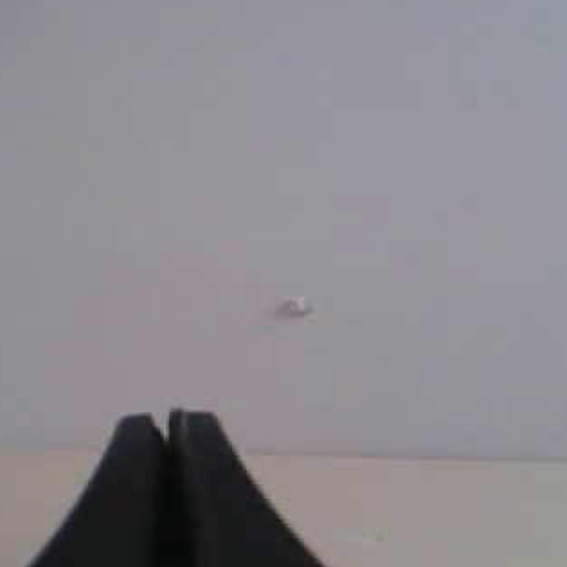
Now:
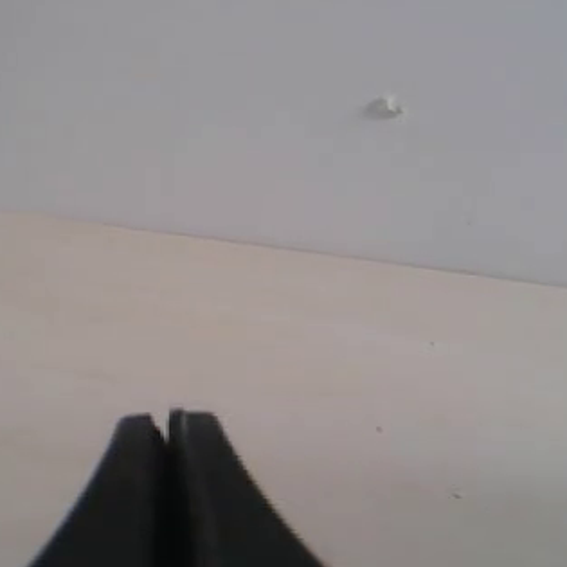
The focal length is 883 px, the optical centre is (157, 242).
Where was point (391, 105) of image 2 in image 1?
[301, 305]
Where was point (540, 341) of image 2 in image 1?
[482, 526]
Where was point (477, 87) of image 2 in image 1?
[378, 283]
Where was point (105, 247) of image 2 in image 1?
[40, 480]
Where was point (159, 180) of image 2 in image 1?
[89, 404]
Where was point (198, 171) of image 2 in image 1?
[127, 391]
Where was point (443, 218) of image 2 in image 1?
[370, 409]
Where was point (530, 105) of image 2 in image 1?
[429, 294]
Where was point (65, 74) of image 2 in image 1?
out of view
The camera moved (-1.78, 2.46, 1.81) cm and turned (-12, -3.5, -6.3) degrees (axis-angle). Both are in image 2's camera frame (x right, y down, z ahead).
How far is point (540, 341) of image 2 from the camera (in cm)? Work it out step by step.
In image 1: (482, 526)
Lens distortion: small
Corrected for the turn = (482, 526) rotated by (12, 3.5, 6.3) degrees = (505, 372)
Shift in x = 505 - 540 = -35 px
Pixels from centre = 505 - 157 = 348 px
Depth = (focal length × move right - pixels from centre × move ahead) / shift = (883 × (-1.78) - 348 × 1.81) / (-35) = (-1571.74 - 629.88) / (-35) = -2201.62 / (-35) = 62.9 cm
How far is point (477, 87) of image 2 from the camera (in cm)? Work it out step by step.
In image 1: (378, 283)
Lens distortion: small
Corrected for the turn = (378, 283) rotated by (12, 3.5, 6.3) degrees = (443, 124)
Shift in y = 124 - 87 = 37 px
Pixels from centre = 124 - 242 = -118 px
Depth = (focal length × move down - pixels from centre × move ahead) / shift = (883 × 2.46 - (-118) × 1.81) / 37 = (2172.18 - (-213.58)) / 37 = 2385.76 / 37 = 64.5 cm
